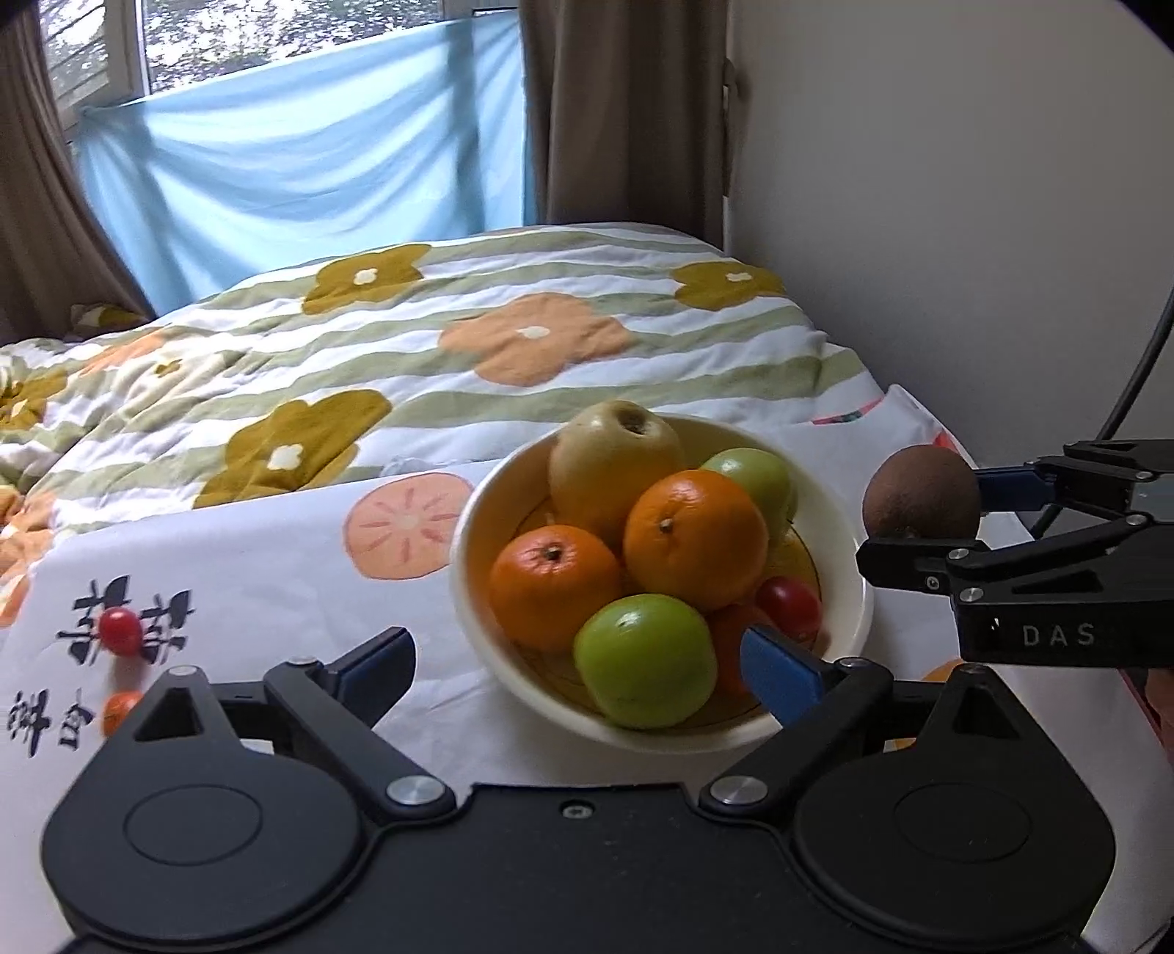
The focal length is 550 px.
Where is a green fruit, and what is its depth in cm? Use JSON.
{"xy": [644, 670], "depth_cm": 18.4}
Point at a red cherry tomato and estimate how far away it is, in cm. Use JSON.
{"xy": [119, 632], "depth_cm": 22.4}
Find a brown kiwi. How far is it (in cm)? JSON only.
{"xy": [921, 499], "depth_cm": 16.8}
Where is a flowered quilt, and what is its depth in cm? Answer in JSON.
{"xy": [514, 330], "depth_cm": 82.5}
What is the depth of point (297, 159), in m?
1.101
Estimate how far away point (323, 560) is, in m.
0.288
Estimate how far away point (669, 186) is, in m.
1.264
